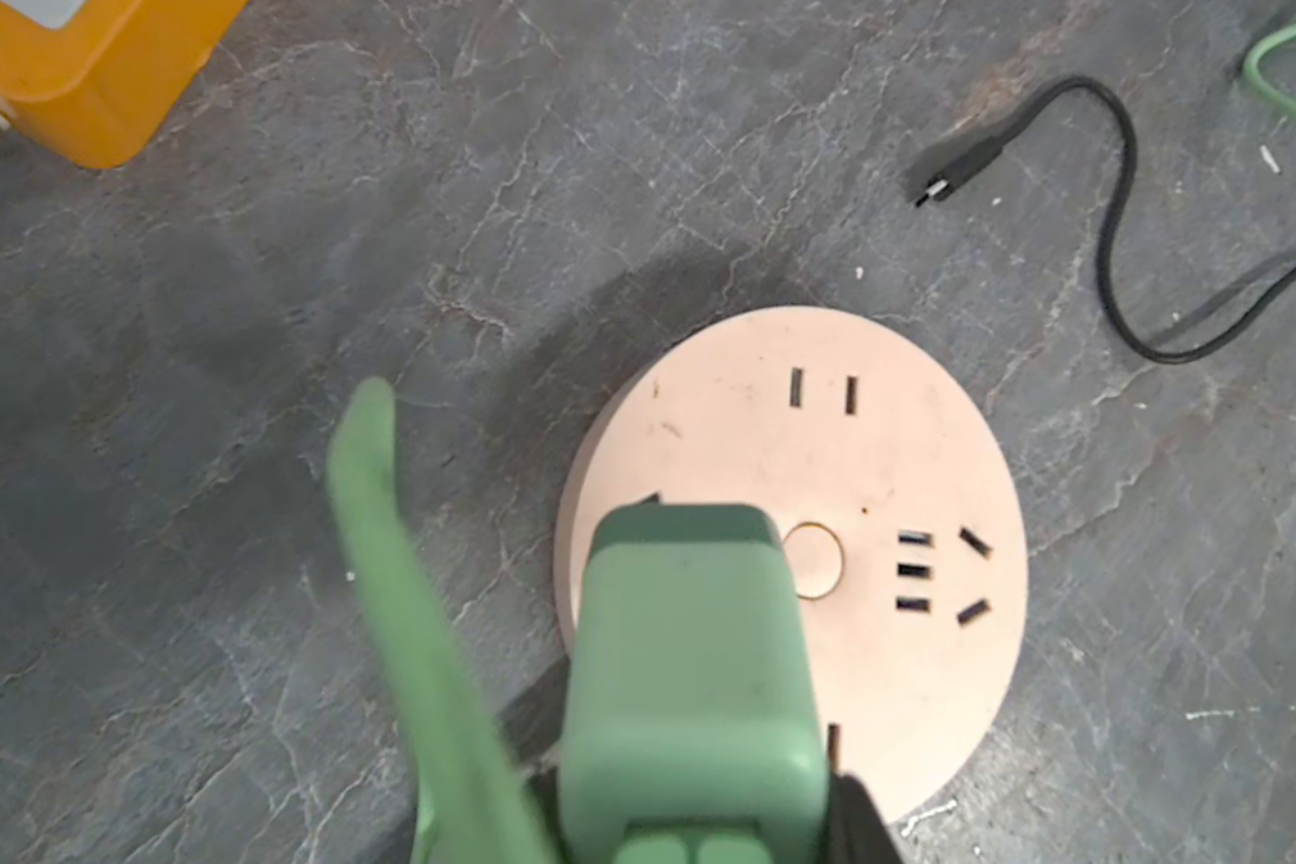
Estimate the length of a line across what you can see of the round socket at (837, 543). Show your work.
Actual size: about 10.2 cm
Edge pixels: (597, 418), (1021, 640)
Size in pixels = sqrt((1021 - 597)^2 + (640 - 418)^2) = 479 px
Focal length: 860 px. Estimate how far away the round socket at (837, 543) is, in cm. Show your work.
Depth = focal length * actual size / size in pixels = 860 * 10.2 / 479 = 18.3 cm
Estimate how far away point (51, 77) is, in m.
0.15
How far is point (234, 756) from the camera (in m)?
0.17
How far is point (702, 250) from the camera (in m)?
0.21
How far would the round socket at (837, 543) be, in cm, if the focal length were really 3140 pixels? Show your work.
Depth = focal length * actual size / size in pixels = 3140 * 10.2 / 479 = 66.9 cm
